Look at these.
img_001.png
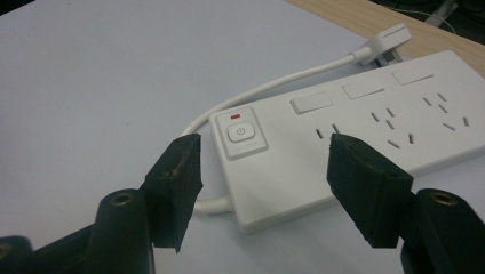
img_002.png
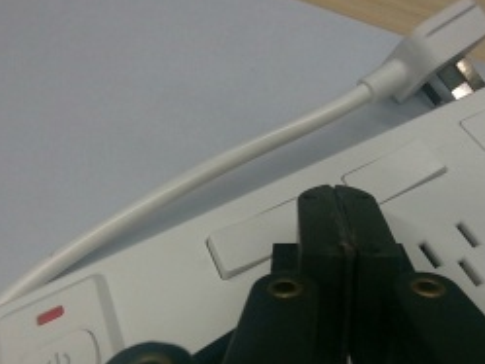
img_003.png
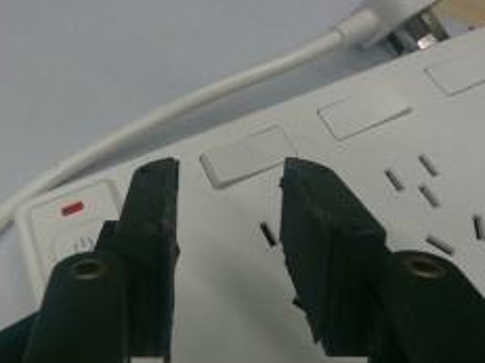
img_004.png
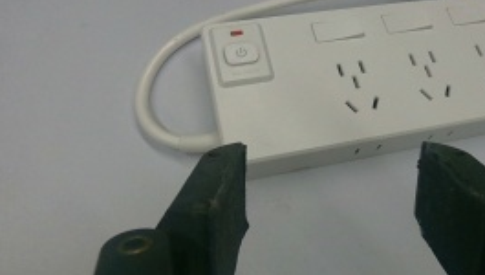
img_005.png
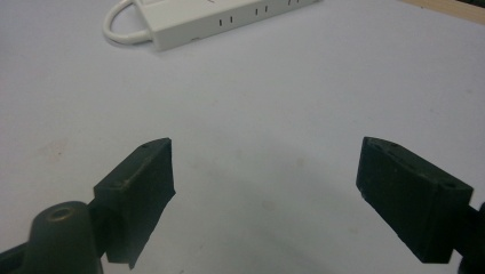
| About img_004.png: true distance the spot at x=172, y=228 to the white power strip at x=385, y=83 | 17.1 cm |
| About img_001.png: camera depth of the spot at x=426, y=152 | 16.2 cm |
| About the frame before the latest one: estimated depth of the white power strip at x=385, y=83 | 21.1 cm |
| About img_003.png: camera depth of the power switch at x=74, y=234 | 13.2 cm |
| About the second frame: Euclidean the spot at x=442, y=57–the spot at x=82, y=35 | 17.1 cm |
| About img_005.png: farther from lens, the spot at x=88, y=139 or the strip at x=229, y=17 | the strip at x=229, y=17 |
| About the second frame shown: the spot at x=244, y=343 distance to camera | 6.0 cm |
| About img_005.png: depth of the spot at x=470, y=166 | 19.3 cm |
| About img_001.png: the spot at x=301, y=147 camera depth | 16.8 cm |
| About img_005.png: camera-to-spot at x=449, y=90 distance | 23.5 cm |
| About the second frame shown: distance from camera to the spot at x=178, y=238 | 12.2 cm |
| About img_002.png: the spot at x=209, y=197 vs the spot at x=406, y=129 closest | the spot at x=406, y=129 |
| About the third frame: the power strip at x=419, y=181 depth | 14.8 cm |
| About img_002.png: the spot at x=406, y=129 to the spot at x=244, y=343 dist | 9.7 cm |
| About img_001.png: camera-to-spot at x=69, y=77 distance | 24.5 cm |
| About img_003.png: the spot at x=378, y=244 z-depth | 7.5 cm |
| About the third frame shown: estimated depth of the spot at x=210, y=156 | 14.7 cm |
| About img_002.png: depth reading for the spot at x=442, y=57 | 13.9 cm |
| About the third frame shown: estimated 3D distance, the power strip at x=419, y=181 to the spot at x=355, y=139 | 2.3 cm |
